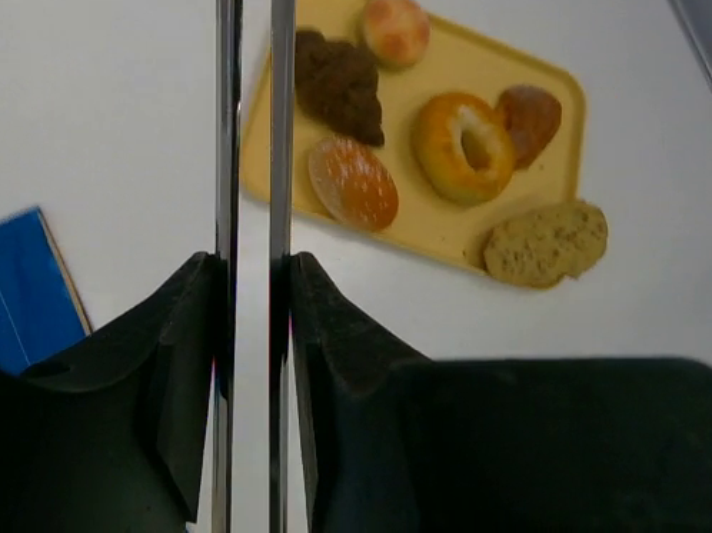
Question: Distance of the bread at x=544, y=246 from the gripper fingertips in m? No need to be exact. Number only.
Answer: 0.38

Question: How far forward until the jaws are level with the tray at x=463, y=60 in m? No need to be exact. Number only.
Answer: 0.34

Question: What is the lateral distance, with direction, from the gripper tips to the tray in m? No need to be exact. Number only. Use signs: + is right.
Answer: 0.18

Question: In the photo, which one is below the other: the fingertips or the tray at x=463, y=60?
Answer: the fingertips

